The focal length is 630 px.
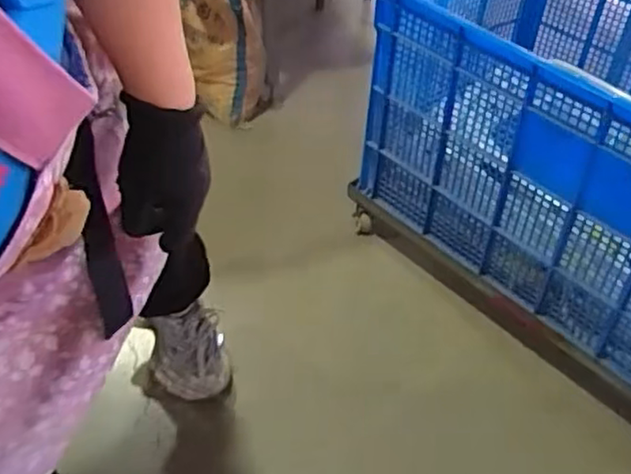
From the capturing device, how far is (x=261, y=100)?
193.1 centimetres

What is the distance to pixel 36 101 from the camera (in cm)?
24.8

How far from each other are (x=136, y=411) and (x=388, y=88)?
2.526ft

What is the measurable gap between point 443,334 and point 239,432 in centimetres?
43.9

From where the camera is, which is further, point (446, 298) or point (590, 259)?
point (446, 298)

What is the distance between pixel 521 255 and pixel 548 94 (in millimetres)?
385

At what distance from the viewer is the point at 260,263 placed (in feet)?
4.968

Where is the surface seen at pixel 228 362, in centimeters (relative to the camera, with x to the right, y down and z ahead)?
(-15.2, 23.1, 130.7)

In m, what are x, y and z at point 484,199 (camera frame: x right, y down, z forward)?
(0.350, -0.075, 1.272)

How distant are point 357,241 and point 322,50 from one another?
50.85 inches

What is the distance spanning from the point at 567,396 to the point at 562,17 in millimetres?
1018

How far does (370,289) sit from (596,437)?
559 mm

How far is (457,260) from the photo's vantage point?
4.617 ft

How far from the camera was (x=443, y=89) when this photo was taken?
1204mm

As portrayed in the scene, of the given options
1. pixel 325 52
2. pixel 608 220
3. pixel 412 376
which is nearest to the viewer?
pixel 608 220

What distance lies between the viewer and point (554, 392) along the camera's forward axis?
124.4cm

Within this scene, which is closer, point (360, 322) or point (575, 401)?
point (575, 401)

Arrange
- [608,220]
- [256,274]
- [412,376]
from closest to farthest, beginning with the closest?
1. [608,220]
2. [412,376]
3. [256,274]

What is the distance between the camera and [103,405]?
1274mm

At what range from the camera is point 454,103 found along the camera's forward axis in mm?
1203

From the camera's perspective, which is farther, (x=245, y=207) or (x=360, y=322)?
(x=245, y=207)

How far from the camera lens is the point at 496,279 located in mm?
1342

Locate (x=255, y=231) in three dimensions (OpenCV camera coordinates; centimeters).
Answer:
(-13.2, -1.9, 156.3)
